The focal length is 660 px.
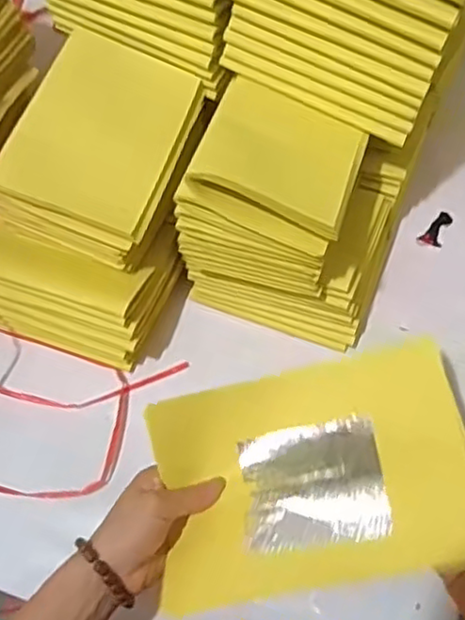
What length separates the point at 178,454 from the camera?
49.3cm

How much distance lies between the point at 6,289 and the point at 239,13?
0.310m

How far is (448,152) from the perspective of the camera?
0.698 m

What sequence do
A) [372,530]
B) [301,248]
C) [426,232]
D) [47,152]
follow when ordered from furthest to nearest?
[426,232] > [47,152] > [301,248] > [372,530]

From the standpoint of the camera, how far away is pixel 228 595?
458mm

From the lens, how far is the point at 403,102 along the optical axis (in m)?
0.517

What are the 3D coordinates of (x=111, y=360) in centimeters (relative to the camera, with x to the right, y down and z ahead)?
(-11.1, 4.8, 62.0)

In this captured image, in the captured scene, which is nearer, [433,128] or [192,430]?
[192,430]

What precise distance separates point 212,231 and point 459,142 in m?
0.330

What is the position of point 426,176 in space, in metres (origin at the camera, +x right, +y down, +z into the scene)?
(0.204, -0.138, 0.691)

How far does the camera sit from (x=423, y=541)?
446mm

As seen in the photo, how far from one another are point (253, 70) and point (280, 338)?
0.785 feet

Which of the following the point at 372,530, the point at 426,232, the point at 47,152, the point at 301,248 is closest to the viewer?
the point at 372,530

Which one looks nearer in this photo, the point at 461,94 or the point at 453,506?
the point at 453,506

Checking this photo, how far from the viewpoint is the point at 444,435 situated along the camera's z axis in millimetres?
464

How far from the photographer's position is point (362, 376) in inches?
19.53

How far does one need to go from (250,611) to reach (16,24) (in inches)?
23.98

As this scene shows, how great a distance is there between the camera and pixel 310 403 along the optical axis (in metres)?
0.502

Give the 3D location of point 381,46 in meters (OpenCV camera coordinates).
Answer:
(0.112, -0.196, 0.503)

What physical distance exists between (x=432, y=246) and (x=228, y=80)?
0.254 m

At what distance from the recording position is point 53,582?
435mm

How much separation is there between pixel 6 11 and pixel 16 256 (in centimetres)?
26.6

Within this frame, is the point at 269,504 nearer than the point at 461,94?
Yes
